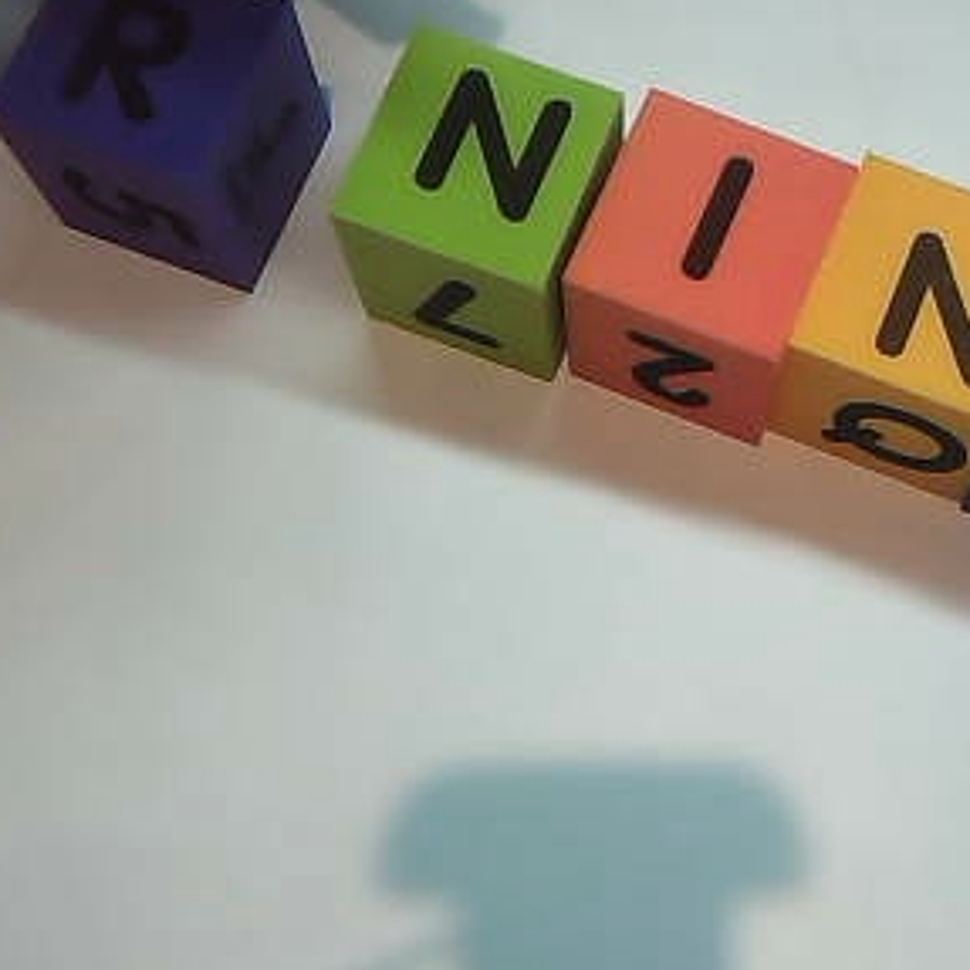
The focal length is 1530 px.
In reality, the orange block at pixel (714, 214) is 4.9 centimeters wide.
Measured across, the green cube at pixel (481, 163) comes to 5.1 centimeters.
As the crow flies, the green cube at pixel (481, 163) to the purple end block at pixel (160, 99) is 7.2 centimeters.
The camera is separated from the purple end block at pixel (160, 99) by 33.8 centimeters.
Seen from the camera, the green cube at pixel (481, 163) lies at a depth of 33.8 centimeters.
